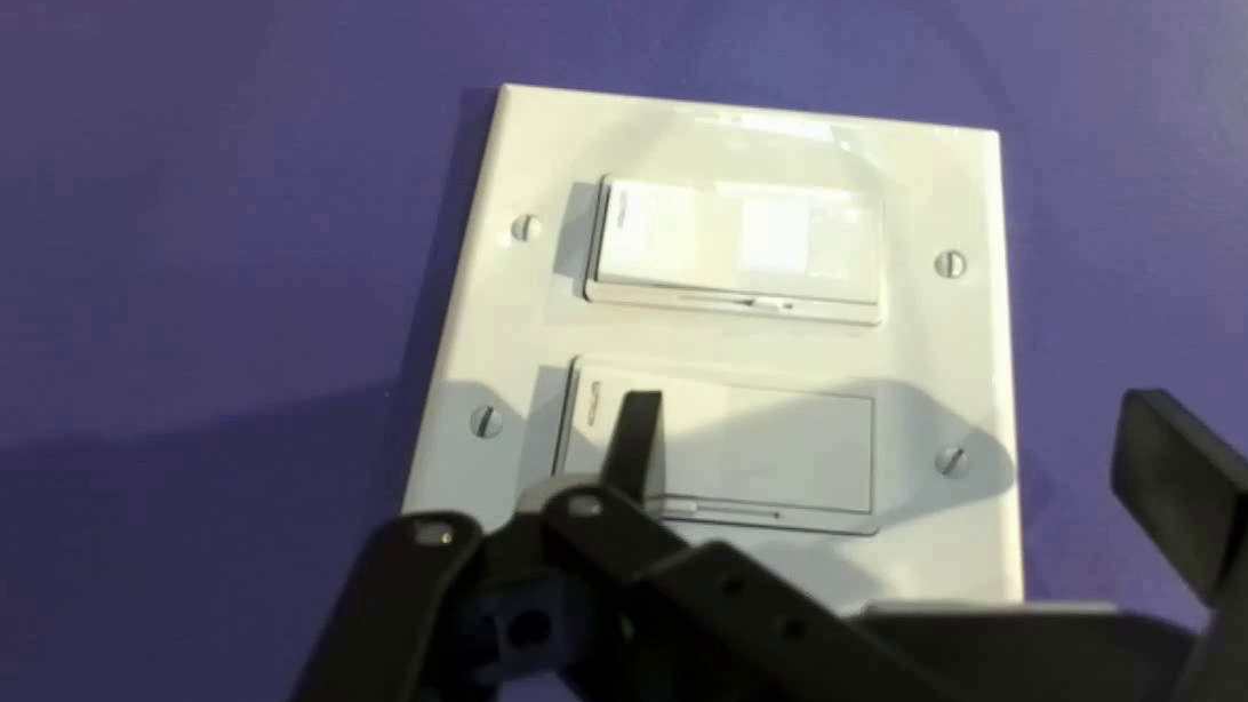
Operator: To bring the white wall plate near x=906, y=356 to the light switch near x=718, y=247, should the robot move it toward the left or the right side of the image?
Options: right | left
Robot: left
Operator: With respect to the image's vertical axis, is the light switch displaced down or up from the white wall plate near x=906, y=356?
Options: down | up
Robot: up
